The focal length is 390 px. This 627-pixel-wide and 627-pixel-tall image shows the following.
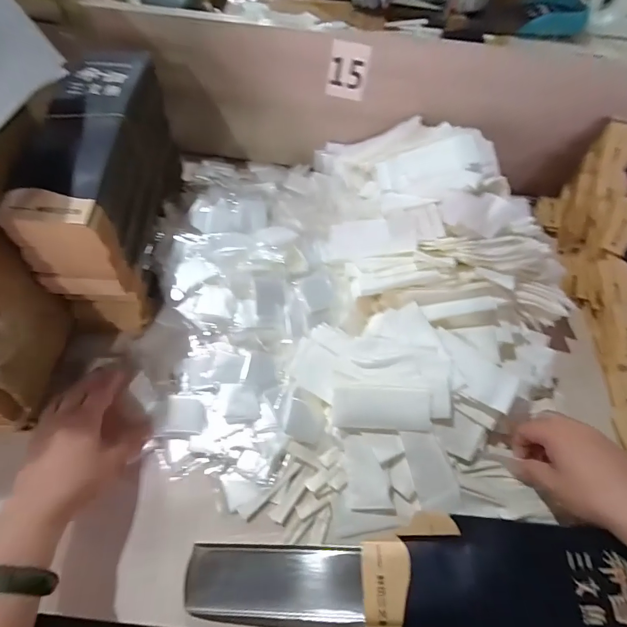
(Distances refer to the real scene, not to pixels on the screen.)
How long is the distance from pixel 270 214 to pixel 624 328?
45.3cm

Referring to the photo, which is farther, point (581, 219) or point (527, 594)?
point (581, 219)

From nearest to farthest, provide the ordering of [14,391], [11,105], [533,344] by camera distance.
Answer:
[11,105], [14,391], [533,344]

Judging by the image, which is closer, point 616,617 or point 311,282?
point 616,617

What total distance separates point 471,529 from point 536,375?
18.0cm

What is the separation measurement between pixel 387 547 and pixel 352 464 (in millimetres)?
82

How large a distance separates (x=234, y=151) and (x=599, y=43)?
86.3 centimetres

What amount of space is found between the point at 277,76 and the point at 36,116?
32.6cm

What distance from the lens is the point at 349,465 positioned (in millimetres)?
403

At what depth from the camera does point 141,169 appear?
452mm

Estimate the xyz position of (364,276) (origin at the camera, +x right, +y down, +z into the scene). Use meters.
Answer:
(0.060, -0.044, 0.459)

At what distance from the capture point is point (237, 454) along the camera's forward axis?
420 millimetres

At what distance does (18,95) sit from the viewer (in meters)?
0.313

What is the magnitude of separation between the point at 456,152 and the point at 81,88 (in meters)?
0.407

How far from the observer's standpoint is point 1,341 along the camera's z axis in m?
0.352

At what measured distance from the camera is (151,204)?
1.587ft

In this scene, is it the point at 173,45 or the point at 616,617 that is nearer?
the point at 616,617

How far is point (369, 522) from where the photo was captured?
38.9 cm

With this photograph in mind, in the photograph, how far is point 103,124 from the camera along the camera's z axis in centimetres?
39.0

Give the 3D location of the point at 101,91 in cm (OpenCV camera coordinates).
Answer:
(-22.4, -23.4, 41.4)

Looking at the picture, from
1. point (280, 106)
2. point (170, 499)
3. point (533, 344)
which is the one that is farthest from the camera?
point (280, 106)

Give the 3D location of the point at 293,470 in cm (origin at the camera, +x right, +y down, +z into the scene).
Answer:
(-2.1, 16.4, 41.2)

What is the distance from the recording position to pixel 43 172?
0.381m
